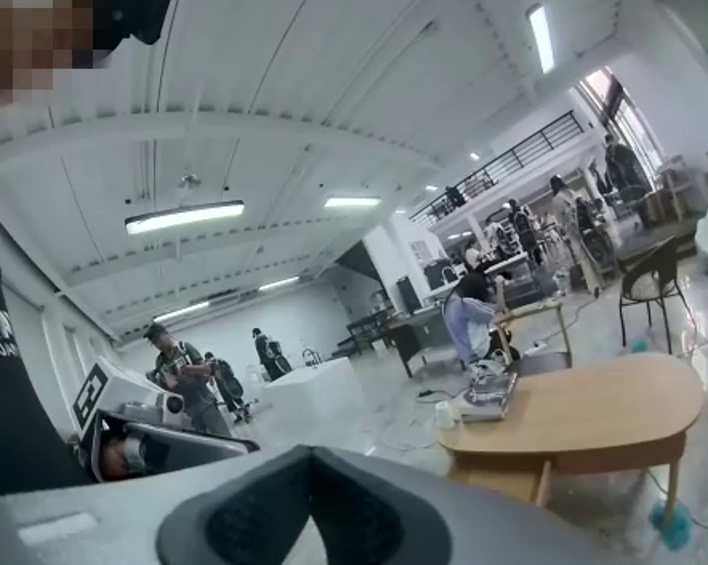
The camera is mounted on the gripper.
Point (228,274) appears at a camera distance of 4.56 m.
When point (233,311) and point (282,156) are compared by camera distance, the farther is point (233,311).
In camera coordinates, point (446,384) has a depth of 2.36 m.
The direct distance between point (233,311) and point (415,152) works out to 4.43 m.
Measured from the camera, point (154,207) is 2.01 m away.
The camera is separated from point (399,109) by 2.66 m.
The range from the camera to point (415,152) is 3.76 m.
